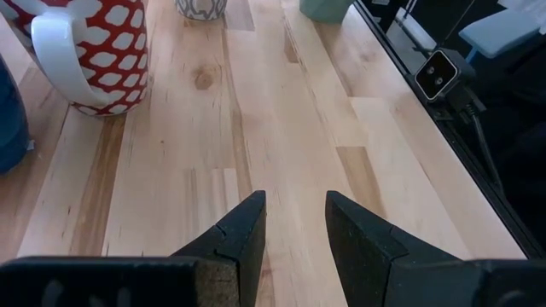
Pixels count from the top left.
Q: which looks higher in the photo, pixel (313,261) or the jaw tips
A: In the photo, the jaw tips appear higher than pixel (313,261).
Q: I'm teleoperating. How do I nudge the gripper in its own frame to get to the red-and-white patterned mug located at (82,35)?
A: 12.4 centimeters to the left, 6.7 centimeters up and 7.9 centimeters forward in the hand's frame.
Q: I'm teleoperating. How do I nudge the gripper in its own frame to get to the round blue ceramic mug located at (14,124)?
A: 18.3 centimeters to the left, 1.3 centimeters up and 8.0 centimeters forward in the hand's frame.
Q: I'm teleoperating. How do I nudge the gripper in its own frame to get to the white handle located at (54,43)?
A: 12.5 centimeters to the left, 6.2 centimeters up and 5.6 centimeters forward in the hand's frame.
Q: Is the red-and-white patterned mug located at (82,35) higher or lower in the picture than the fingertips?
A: The red-and-white patterned mug located at (82,35) is higher in the picture.
